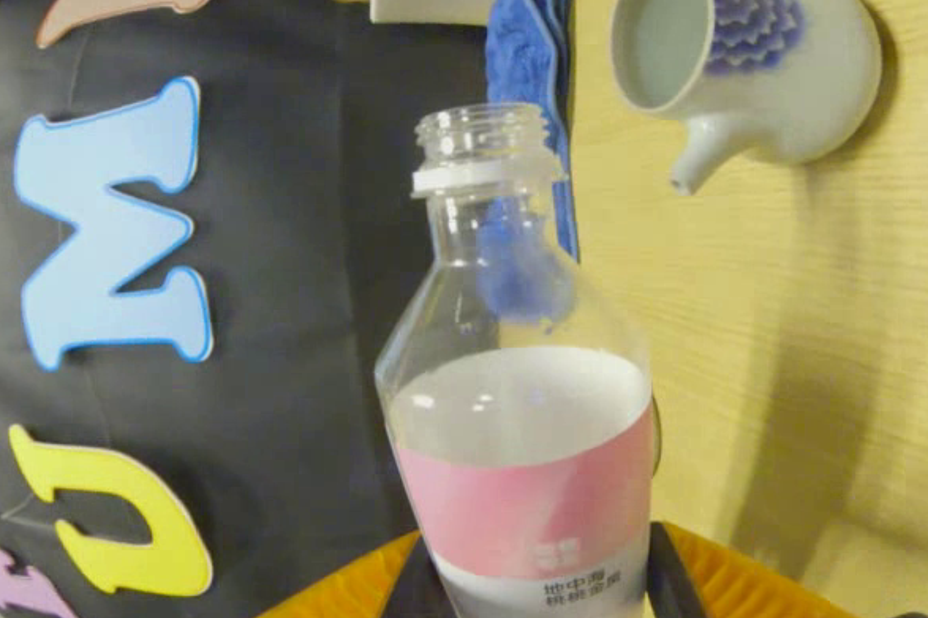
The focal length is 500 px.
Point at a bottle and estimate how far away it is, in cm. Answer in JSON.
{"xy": [516, 378], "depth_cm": 9.4}
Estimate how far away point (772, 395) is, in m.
0.195
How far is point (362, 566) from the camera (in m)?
0.118
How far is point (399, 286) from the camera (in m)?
0.606
